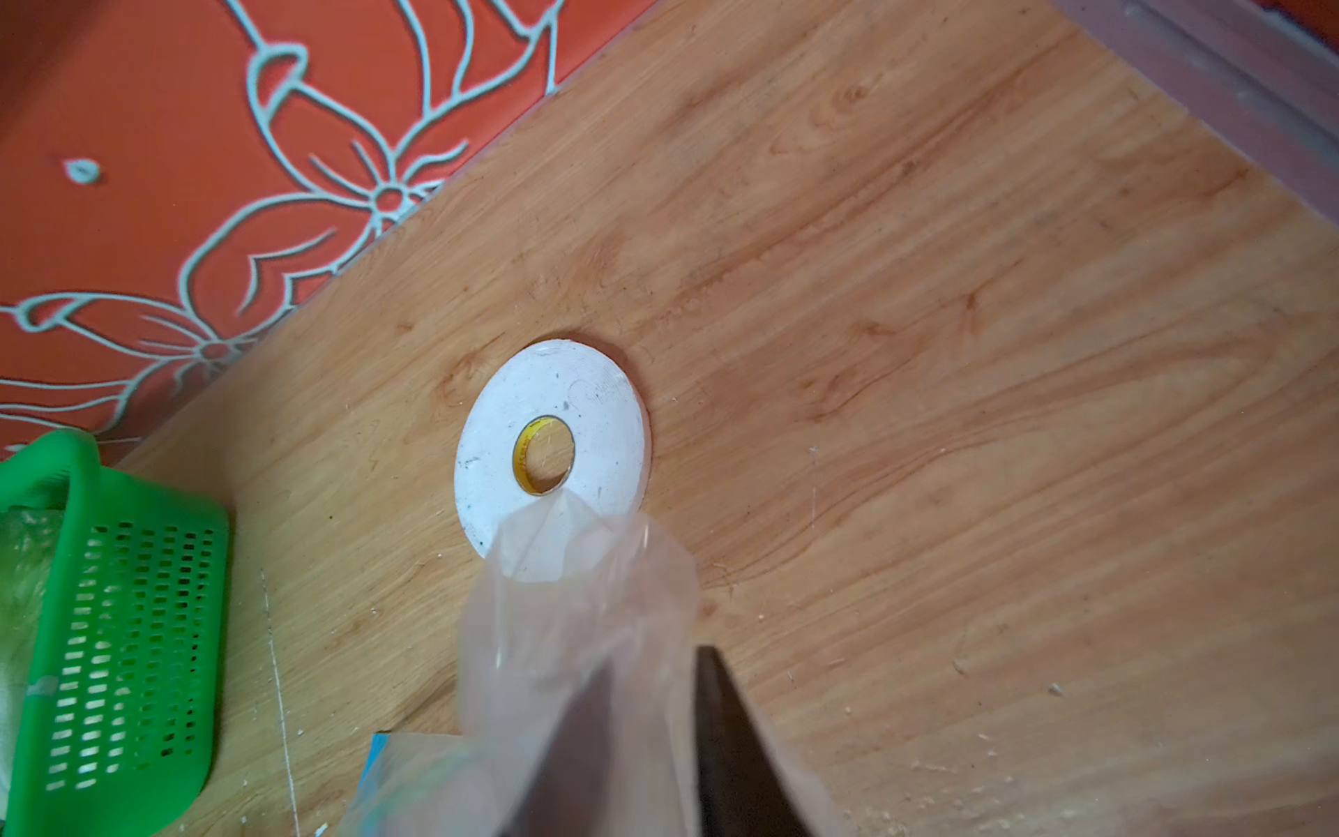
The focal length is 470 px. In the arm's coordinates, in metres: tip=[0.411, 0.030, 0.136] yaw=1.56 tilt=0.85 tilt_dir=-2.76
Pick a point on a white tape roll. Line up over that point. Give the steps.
White tape roll: at (560, 379)
Where the gripper would land: (768, 618)
Gap right in the image ≈ -0.106 m
Gap up in the image ≈ 0.113 m
Image right, in the arm's axes = (cos(yaw), sin(yaw)) = (cos(1.56), sin(1.56)) = (0.011, 1.000)
Image up, in the arm's axes = (-sin(yaw), cos(yaw)) = (-1.000, 0.011)
Move = gap right × image right + gap up × image up = -0.106 × (0.011, 1.000) + 0.113 × (-1.000, 0.011) = (-0.114, -0.105) m
New position = tip + move = (0.411, 0.030) + (-0.114, -0.105) = (0.297, -0.075) m
Distance to move = √((-0.114)² + (-0.105)²) = 0.155 m
Lined up already (within 0.02 m)? 0.155 ≥ 0.02, so no
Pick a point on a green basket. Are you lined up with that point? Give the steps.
Green basket: at (114, 757)
Where the gripper would land: (768, 618)
Gap right in the image ≈ -0.361 m
Gap up in the image ≈ -0.080 m
Image right, in the arm's axes = (cos(yaw), sin(yaw)) = (cos(1.56), sin(1.56)) = (0.011, 1.000)
Image up, in the arm's axes = (-sin(yaw), cos(yaw)) = (-1.000, 0.011)
Move = gap right × image right + gap up × image up = -0.361 × (0.011, 1.000) + (-0.080) × (-1.000, 0.011) = (0.076, -0.362) m
New position = tip + move = (0.411, 0.030) + (0.076, -0.362) = (0.487, -0.332) m
Distance to move = √(0.076² + (-0.362)²) = 0.370 m
Lined up (within 0.02 m)? 0.370 ≥ 0.02, so no
